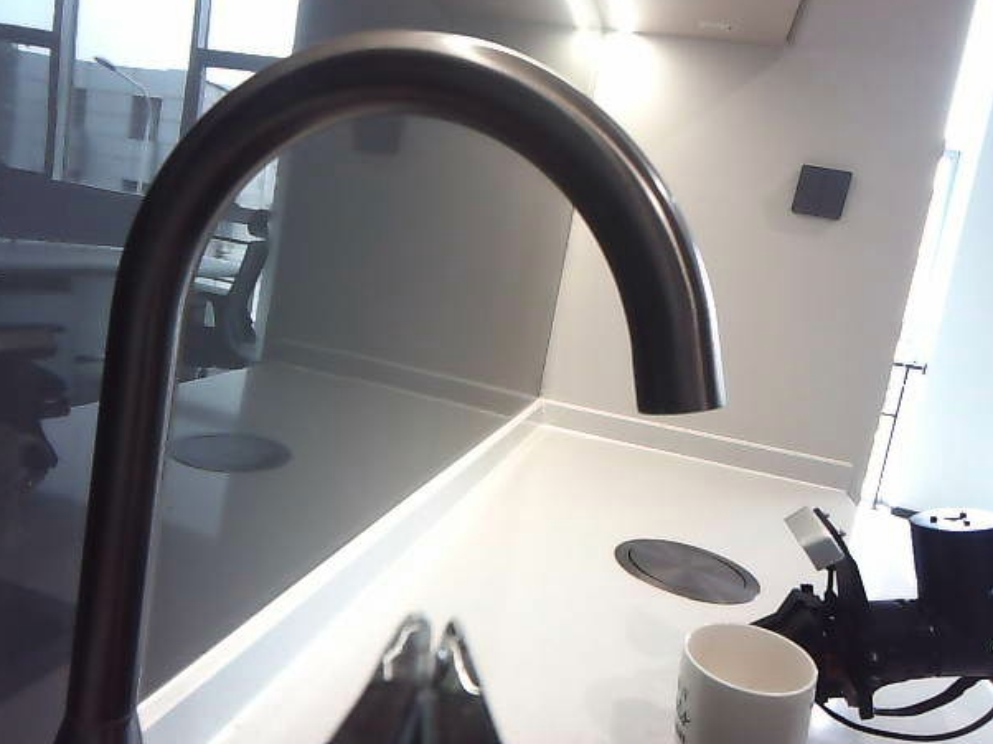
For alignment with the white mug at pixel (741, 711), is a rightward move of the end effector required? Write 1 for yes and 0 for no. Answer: 1
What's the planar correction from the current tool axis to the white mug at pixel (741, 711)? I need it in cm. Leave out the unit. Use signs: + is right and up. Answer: [15, -35]
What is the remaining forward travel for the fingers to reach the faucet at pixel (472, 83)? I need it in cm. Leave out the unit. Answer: 15
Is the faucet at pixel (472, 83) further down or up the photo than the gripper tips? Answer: up
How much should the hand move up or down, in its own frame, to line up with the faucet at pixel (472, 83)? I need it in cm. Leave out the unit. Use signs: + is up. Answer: 4
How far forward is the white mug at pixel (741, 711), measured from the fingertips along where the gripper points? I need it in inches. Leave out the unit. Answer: 9
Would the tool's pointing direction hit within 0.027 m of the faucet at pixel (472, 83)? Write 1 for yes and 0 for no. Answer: 0
